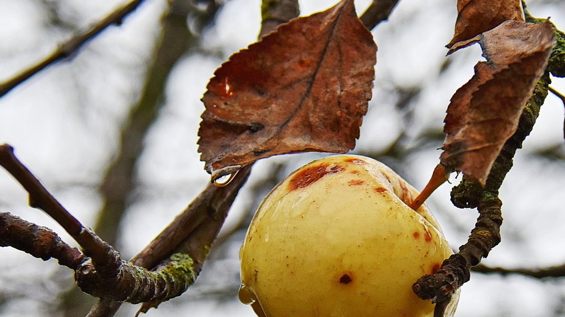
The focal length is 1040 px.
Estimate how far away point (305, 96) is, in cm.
28.4
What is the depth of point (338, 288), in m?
0.288
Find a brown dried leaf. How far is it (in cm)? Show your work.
Pixel: (494, 95)
Edge pixels: (454, 170), (532, 24)
Span in pixels = sqrt((532 - 454)**2 + (170 - 24)**2) = 166 px
True span ~ 4.0 cm
Distance from the camera = focal length * true span / span in pixels = 1040 * 4.0 / 166 = 25.1 cm
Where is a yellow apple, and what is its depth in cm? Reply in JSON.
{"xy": [342, 270], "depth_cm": 28.8}
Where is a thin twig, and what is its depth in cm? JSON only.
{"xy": [547, 271], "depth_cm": 40.0}
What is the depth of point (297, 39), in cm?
29.2
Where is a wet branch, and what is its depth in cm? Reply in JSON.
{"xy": [494, 180], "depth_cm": 28.8}
